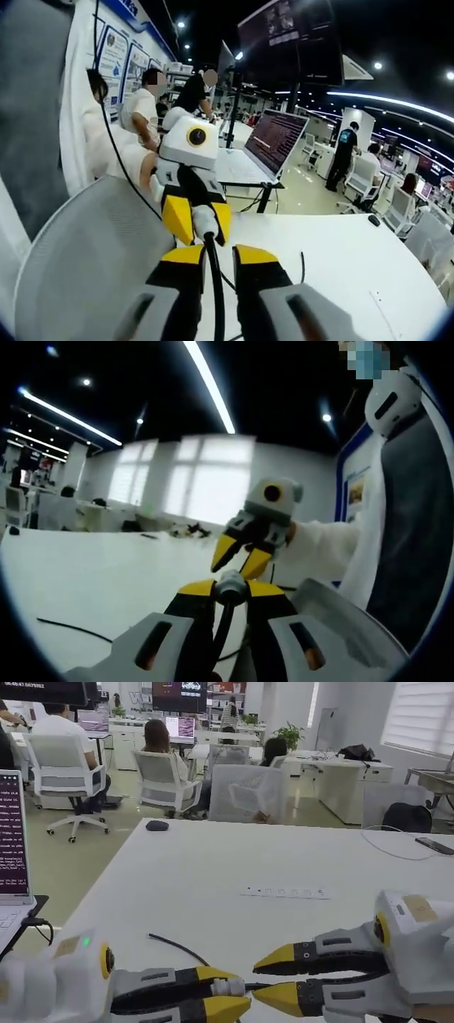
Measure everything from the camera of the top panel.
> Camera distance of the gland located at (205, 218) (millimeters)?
~151 millimeters
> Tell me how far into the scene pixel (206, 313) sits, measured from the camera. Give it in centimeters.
~25.7 centimeters
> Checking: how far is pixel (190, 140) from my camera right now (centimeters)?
~21.9 centimeters
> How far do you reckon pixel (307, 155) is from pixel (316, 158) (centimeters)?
~27.2 centimeters
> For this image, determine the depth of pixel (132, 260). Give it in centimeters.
~24.7 centimeters
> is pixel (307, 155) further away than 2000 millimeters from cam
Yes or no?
yes
